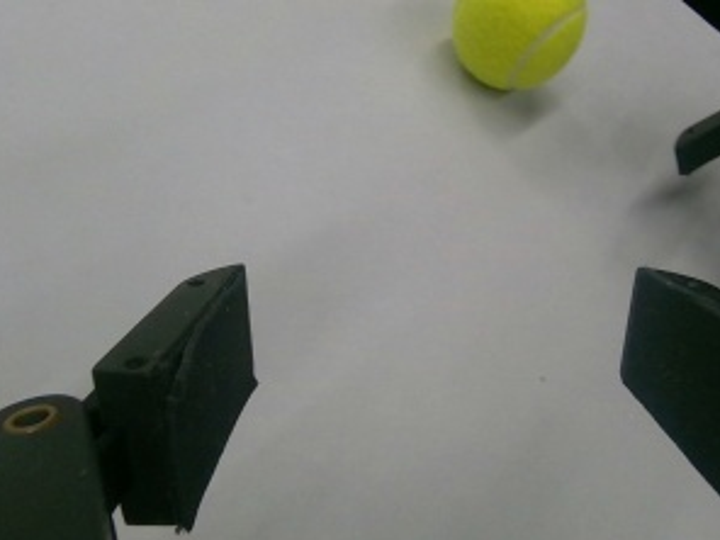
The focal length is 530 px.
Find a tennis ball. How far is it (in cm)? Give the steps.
Position in the image: (514, 35)
Edge pixels: (456, 45), (577, 45)
Size in the image = 577 - 456 = 121 px
True size ≈ 5.8 cm
Depth = focal length · true size / size in the image = 530 · 5.8 / 121 = 25.4 cm
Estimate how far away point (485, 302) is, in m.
0.225
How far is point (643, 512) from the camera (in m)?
0.206
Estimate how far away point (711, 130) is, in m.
0.255
